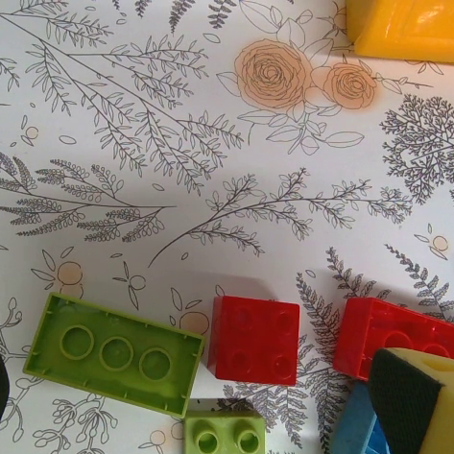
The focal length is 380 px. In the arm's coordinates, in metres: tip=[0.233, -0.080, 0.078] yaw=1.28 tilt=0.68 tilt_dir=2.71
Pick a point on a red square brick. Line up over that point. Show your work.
Red square brick: pixel (255, 338)
Spot straight below the gripper: (169, 348)
Error right in the image ≈ 0.032 m
Error up in the image ≈ 0.003 m
Image right, in the arm's axes = (cos(yaw), sin(yaw)) = (cos(1.28), sin(1.28)) = (0.287, 0.958)
Image up, in the arm's axes = (-sin(yaw), cos(yaw)) = (-0.958, 0.287)
Move = error right × image right + error up × image up = 0.032 × (0.287, 0.958) + 0.003 × (-0.958, 0.287) = (0.006, 0.032) m
New position = tip + move = (0.233, -0.080) + (0.006, 0.032) = (0.239, -0.048) m
Length of the move = √(0.006² + 0.032²) = 0.033 m
Lined up already (within 0.02 m)? 0.033 ≥ 0.02, so no
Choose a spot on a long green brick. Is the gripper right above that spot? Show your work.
Long green brick: pixel (114, 353)
Spot straight below the gripper: (169, 348)
Error right in the image ≈ -0.021 m
Error up in the image ≈ -0.002 m
Image right, in the arm's axes = (cos(yaw), sin(yaw)) = (cos(1.28), sin(1.28)) = (0.287, 0.958)
Image up, in the arm's axes = (-sin(yaw), cos(yaw)) = (-0.958, 0.287)
Move = error right × image right + error up × image up = -0.021 × (0.287, 0.958) + (-0.002) × (-0.958, 0.287) = (-0.004, -0.021) m
New position = tip + move = (0.233, -0.080) + (-0.004, -0.021) = (0.229, -0.101) m
Length of the move = √((-0.004)² + (-0.021)²) = 0.021 m
Lined up (within 0.02 m)? 0.021 ≥ 0.02, so no
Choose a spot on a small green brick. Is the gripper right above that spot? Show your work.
Small green brick: pixel (223, 436)
Spot straight below the gripper: (169, 348)
Error right in the image ≈ 0.020 m
Error up in the image ≈ -0.034 m
Image right, in the arm's axes = (cos(yaw), sin(yaw)) = (cos(1.28), sin(1.28)) = (0.287, 0.958)
Image up, in the arm's axes = (-sin(yaw), cos(yaw)) = (-0.958, 0.287)
Move = error right × image right + error up × image up = 0.020 × (0.287, 0.958) + (-0.034) × (-0.958, 0.287) = (0.038, 0.009) m
New position = tip + move = (0.233, -0.080) + (0.038, 0.009) = (0.271, -0.071) m
Length of the move = √(0.038² + 0.009²) = 0.039 m
Lined up (within 0.02 m)? 0.039 ≥ 0.02, so no
